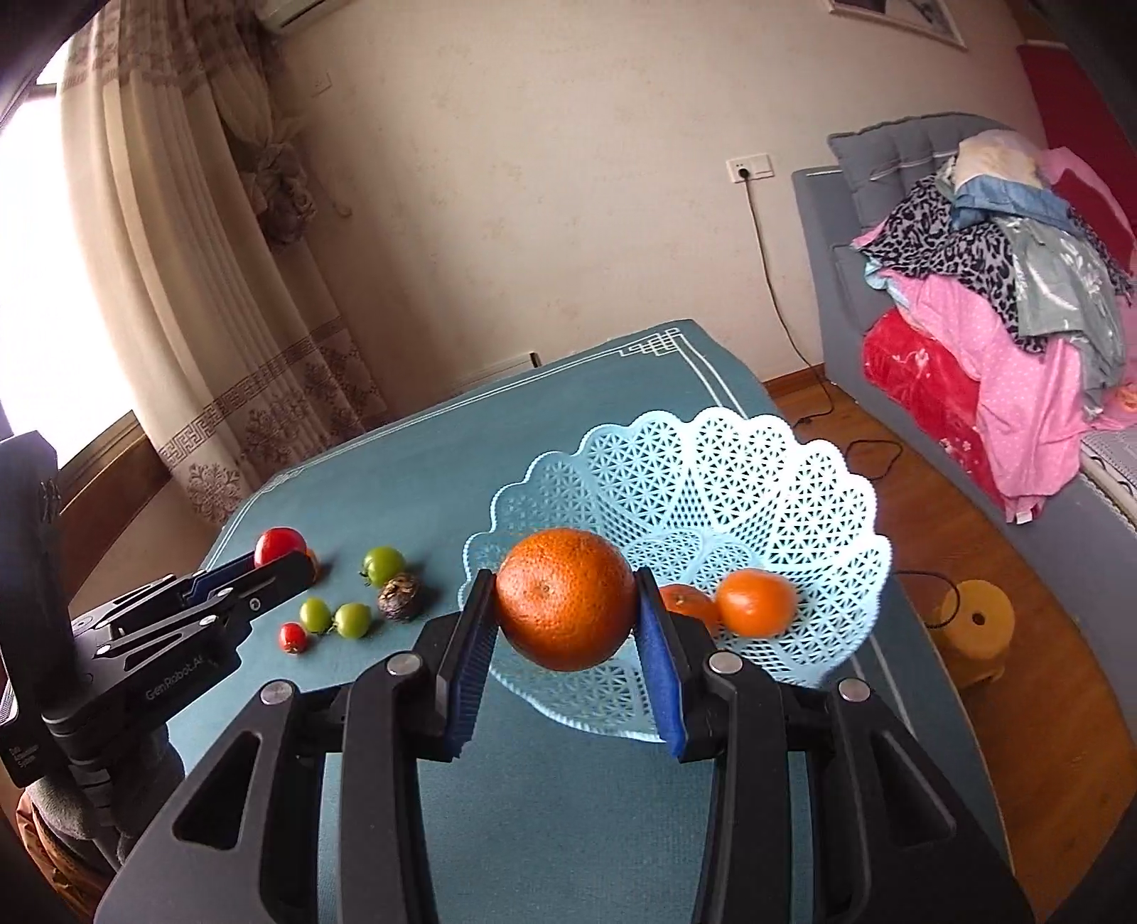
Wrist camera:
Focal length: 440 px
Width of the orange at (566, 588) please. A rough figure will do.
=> 34mm
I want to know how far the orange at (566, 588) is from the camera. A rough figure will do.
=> 101mm
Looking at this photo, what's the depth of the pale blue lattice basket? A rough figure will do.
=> 277mm
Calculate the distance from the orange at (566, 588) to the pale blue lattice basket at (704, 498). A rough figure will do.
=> 198mm
